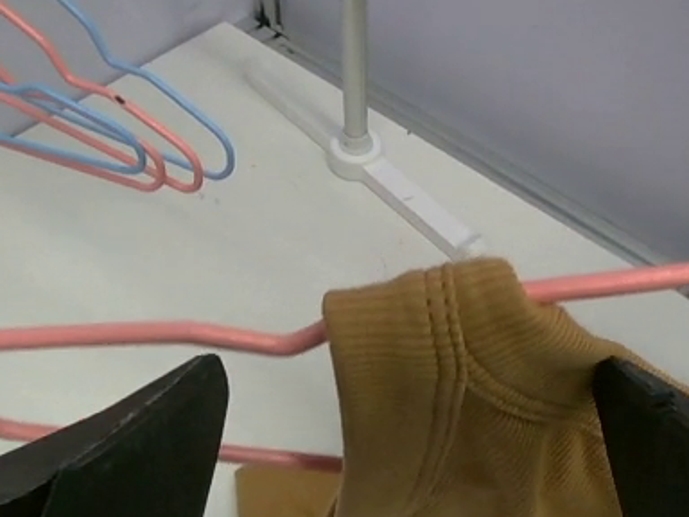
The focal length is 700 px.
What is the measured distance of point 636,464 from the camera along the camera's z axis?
121 mm

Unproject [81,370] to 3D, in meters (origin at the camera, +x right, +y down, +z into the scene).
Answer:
(-0.220, 0.096, 0.615)

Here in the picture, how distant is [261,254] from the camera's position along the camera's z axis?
27.36 inches

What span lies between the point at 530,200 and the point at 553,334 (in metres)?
0.67

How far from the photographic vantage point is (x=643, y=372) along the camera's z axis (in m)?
0.13

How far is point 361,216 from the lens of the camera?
0.73 meters

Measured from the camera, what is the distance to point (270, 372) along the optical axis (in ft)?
2.02

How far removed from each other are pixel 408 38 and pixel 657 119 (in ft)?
1.02

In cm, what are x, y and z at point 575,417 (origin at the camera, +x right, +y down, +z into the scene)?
(5.1, 3.5, 14.8)

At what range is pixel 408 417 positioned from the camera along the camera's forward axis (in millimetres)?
141

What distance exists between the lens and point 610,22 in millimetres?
644

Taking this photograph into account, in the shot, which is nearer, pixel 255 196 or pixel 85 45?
pixel 255 196

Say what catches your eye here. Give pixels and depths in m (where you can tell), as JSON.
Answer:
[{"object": "knit strap", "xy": [460, 392], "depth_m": 0.138}, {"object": "pink wire", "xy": [101, 334]}]

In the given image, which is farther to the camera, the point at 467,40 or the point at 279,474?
the point at 467,40

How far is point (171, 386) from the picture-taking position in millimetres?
128

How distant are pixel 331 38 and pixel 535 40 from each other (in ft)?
1.00

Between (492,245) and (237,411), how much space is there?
0.30 m

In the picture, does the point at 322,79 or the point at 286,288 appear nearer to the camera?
the point at 286,288
